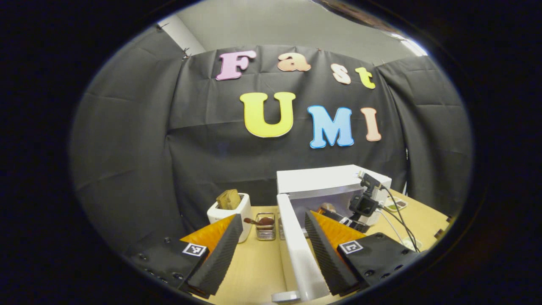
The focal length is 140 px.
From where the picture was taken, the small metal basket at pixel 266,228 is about 44.9cm away.
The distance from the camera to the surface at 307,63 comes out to 83.0cm.
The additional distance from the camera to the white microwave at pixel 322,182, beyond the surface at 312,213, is 30.2cm.
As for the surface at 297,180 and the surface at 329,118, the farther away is the surface at 329,118.
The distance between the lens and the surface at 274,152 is 80.4cm.
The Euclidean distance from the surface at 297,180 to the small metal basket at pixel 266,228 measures 24.9cm.
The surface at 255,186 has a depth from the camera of 78.7cm.
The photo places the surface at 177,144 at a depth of 69.6cm.
